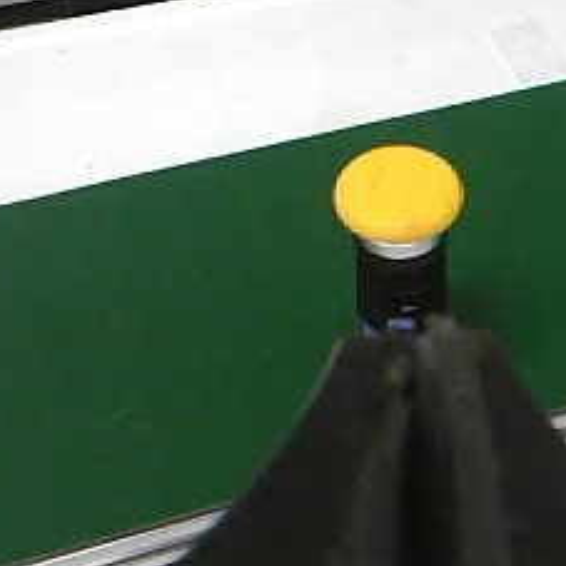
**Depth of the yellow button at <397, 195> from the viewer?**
33.9 centimetres.

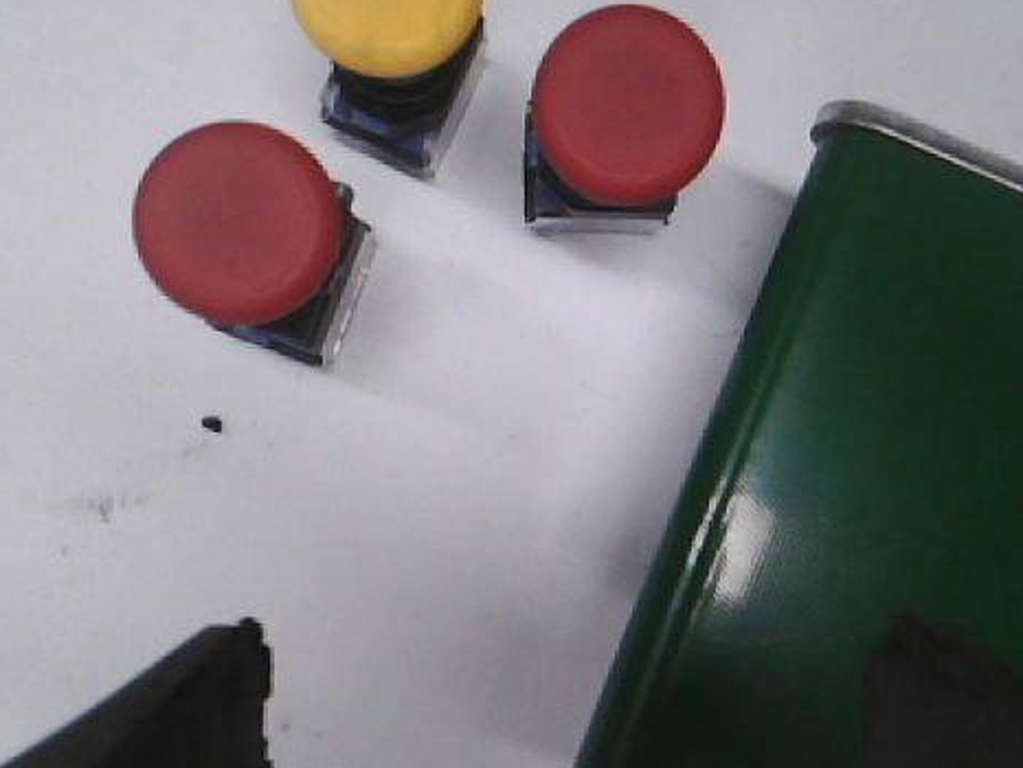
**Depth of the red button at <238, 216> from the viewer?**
20.7 centimetres.

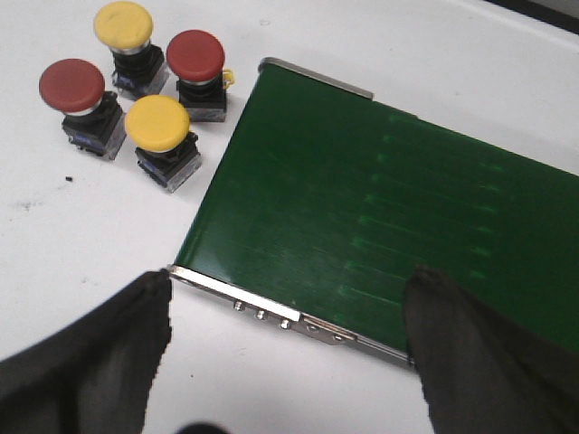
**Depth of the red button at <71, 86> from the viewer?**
27.6 centimetres.

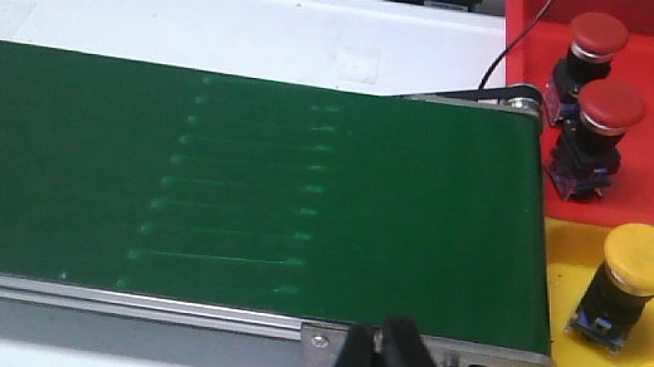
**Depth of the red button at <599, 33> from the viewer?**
39.5 centimetres.

